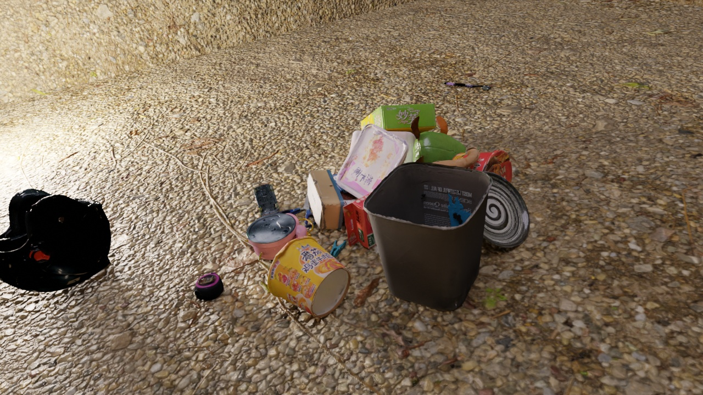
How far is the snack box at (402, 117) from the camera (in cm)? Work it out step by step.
Opposite edges: (360, 121), (435, 118)
True span ≈ 21.4 cm
Span in pixels = √((435 − 360)² + (121 − 118)²) = 75 px
Focal length ≈ 500 px
Depth = focal length × true span ÷ span in pixels = 500 × 21.4 ÷ 75 = 142.7 cm
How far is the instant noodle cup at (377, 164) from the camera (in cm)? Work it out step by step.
Opposite edges: (390, 131), (355, 197)
True span ≈ 18.0 cm
Span in pixels = √((390 − 355)² + (197 − 131)²) = 75 px
Depth = focal length × true span ÷ span in pixels = 500 × 18.0 ÷ 75 = 120.0 cm
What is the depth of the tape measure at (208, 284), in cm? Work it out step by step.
Opposite edges: (194, 287), (223, 286)
True span ≈ 6.2 cm
Span in pixels = √((223 − 194)² + (287 − 286)²) = 29 px
Depth = focal length × true span ÷ span in pixels = 500 × 6.2 ÷ 29 = 106.9 cm
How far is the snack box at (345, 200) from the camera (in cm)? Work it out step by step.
Opposite edges: (330, 171), (344, 225)
True span ≈ 14.1 cm
Span in pixels = √((344 − 330)² + (225 − 171)²) = 56 px
Depth = focal length × true span ÷ span in pixels = 500 × 14.1 ÷ 56 = 125.9 cm
